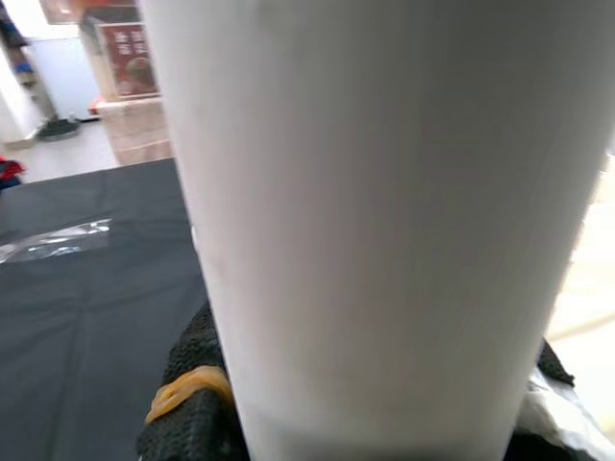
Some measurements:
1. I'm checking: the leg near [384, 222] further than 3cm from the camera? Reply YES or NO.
YES
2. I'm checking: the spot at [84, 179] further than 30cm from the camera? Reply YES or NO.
YES
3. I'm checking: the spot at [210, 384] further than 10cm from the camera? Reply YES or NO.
NO
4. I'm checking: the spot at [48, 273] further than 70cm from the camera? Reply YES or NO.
NO
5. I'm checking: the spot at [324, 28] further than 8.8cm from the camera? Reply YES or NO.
NO
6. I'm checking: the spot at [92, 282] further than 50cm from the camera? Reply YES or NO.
NO
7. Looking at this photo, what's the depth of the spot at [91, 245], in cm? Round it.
43cm
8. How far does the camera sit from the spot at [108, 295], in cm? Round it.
36cm
